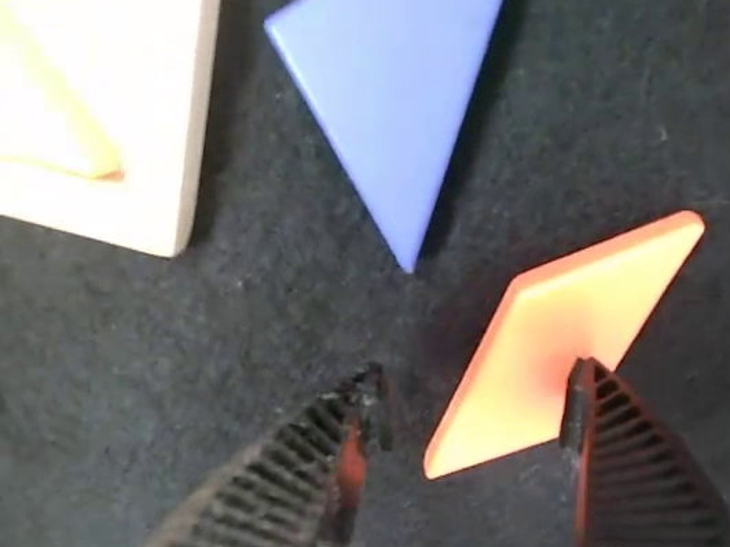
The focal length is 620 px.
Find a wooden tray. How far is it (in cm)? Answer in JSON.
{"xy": [123, 186], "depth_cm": 11.1}
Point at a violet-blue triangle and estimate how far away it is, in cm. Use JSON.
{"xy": [392, 83], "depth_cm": 10.2}
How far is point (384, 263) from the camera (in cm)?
12.3
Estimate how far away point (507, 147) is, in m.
0.114
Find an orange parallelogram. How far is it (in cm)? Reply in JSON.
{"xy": [564, 338], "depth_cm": 12.2}
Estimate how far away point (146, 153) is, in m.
0.108
